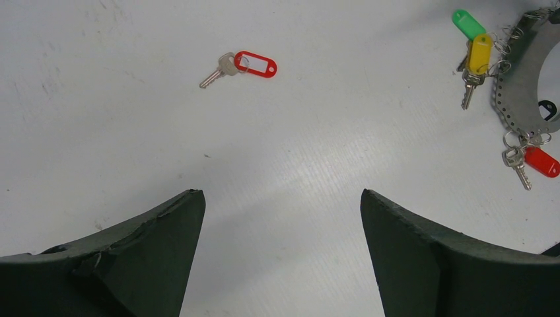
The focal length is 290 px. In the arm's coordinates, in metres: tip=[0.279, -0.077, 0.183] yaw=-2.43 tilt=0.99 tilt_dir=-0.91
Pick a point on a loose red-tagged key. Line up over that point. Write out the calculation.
Loose red-tagged key: at (239, 67)
Where the gripper would land: (271, 193)
Gap right in the image ≈ -0.037 m
Gap up in the image ≈ 0.139 m
Image right, in the arm's axes = (cos(yaw), sin(yaw)) = (cos(-2.43), sin(-2.43)) = (-0.757, -0.653)
Image up, in the arm's axes = (-sin(yaw), cos(yaw)) = (0.653, -0.757)
Move = gap right × image right + gap up × image up = -0.037 × (-0.757, -0.653) + 0.139 × (0.653, -0.757) = (0.119, -0.081) m
New position = tip + move = (0.279, -0.077) + (0.119, -0.081) = (0.398, -0.158) m
Length of the move = √(0.119² + (-0.081)²) = 0.144 m
Lined up to begin with (within 0.02 m)? 0.144 ≥ 0.02, so no
